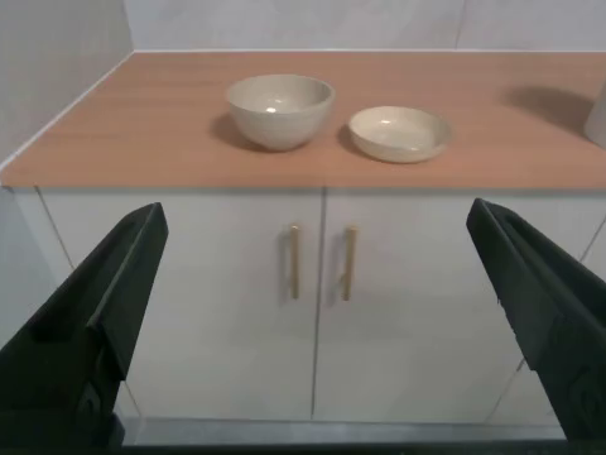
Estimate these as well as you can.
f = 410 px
farther from lens, the spot at pixel x=311, y=254 or the spot at pixel x=302, y=41:
the spot at pixel x=302, y=41
the cabinet doors @ x=393, y=303 distance to camera:
64 centimeters
distant one of the spot at pixel x=470, y=292, the spot at pixel x=388, y=210:
the spot at pixel x=470, y=292
depth of the spot at pixel x=3, y=95:
46 centimeters
